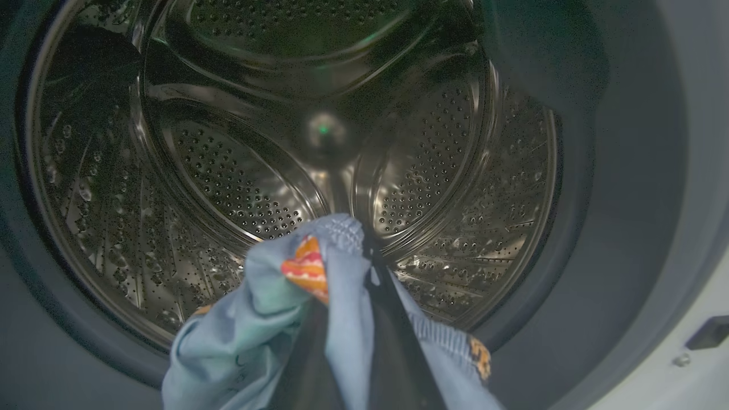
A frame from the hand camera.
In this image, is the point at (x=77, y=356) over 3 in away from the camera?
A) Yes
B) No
A
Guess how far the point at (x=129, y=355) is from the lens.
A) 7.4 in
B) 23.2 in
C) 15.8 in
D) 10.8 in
A
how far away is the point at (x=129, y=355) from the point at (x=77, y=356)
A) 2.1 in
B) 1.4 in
B
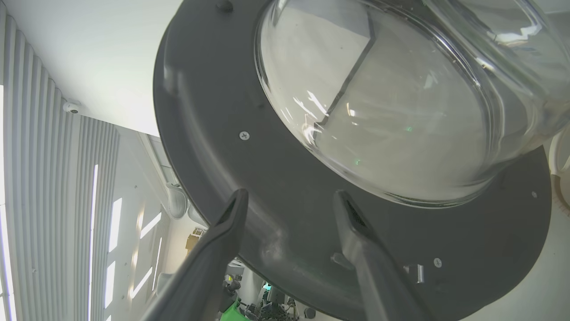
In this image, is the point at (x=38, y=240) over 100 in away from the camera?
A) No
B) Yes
A
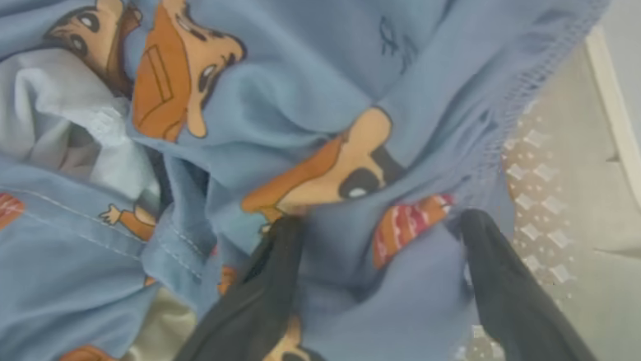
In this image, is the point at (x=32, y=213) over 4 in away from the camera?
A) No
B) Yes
B
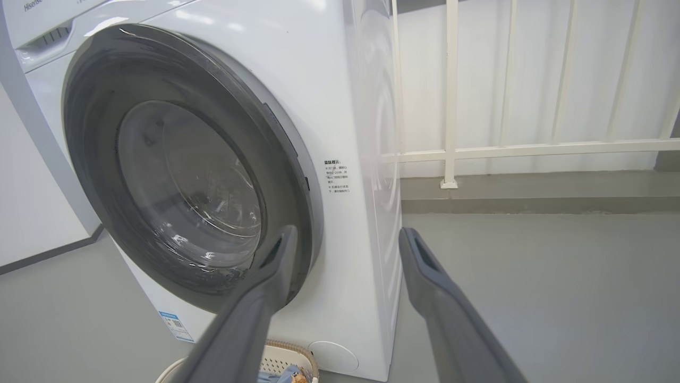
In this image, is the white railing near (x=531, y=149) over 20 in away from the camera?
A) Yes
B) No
A
